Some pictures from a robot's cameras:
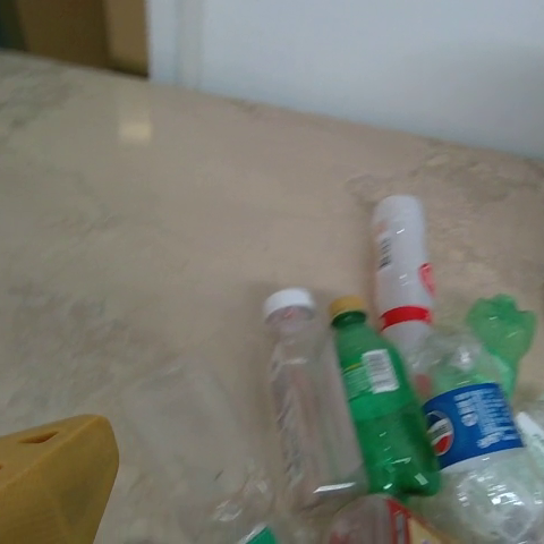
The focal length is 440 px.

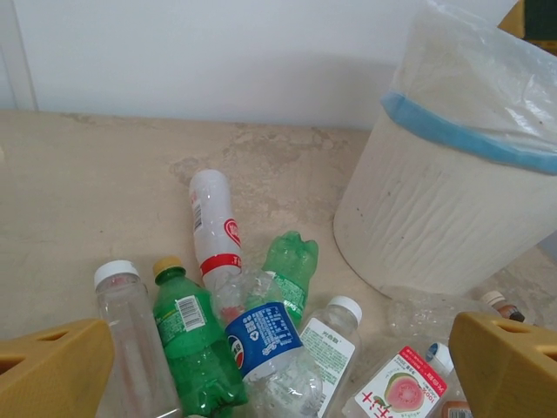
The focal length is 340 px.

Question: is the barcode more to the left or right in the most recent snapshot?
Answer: left

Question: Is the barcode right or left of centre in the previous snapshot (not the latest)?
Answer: right

